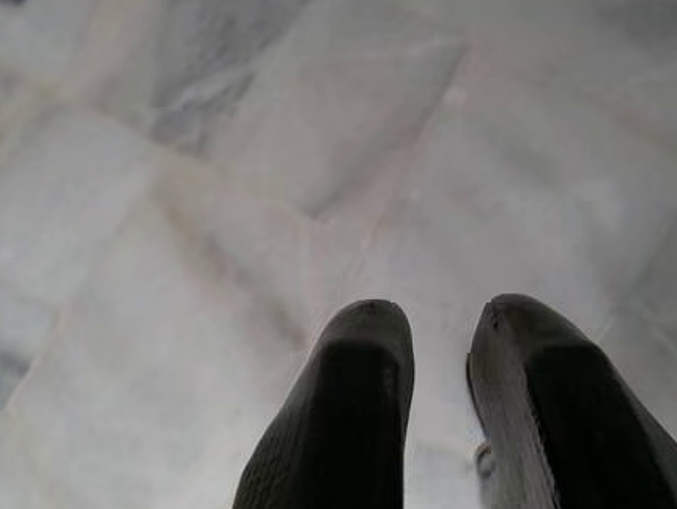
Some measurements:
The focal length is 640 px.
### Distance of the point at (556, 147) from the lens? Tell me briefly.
That's 64.6 cm.

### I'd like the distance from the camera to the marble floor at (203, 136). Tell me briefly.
Approximately 75.4 cm.

